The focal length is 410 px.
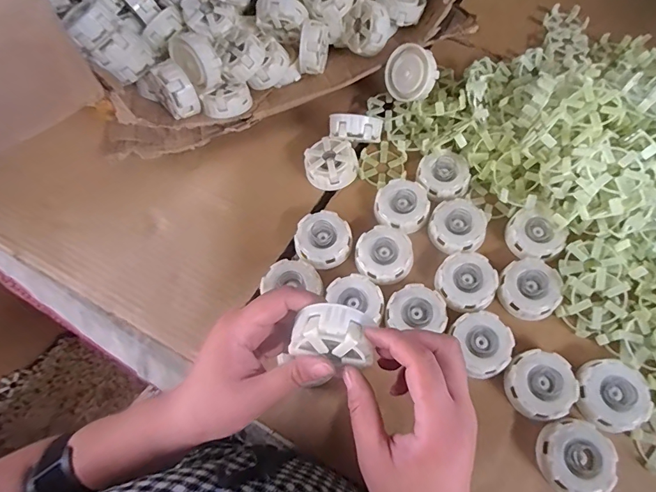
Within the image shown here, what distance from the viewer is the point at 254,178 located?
0.51 m

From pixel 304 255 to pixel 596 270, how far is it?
0.29 m

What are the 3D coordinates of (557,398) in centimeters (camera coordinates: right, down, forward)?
(20.6, 13.7, 34.5)

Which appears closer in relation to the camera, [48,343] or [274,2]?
[274,2]

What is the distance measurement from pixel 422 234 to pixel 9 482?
1.343 feet

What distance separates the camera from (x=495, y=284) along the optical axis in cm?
39.3

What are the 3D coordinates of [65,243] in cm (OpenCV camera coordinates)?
(-30.3, -0.3, 50.8)

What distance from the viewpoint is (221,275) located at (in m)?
0.45

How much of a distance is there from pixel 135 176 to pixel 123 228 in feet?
0.28

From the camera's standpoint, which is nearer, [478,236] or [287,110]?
[478,236]

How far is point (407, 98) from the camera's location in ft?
1.57

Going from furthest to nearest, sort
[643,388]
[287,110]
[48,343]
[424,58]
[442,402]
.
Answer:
[48,343] > [287,110] > [424,58] > [643,388] > [442,402]

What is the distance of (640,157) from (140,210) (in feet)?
1.79

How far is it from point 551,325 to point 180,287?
1.278 feet

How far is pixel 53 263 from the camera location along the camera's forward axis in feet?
1.63

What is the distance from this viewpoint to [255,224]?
18.64 inches

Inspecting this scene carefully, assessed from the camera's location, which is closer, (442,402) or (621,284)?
(442,402)

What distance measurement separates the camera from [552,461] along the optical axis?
12.88 inches

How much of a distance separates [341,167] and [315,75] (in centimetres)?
16.0

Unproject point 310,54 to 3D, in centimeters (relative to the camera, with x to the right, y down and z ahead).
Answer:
(-2.0, -23.2, 49.7)

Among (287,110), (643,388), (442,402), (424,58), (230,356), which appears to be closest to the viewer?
(442,402)

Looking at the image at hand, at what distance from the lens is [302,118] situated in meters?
0.52

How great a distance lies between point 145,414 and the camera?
319mm
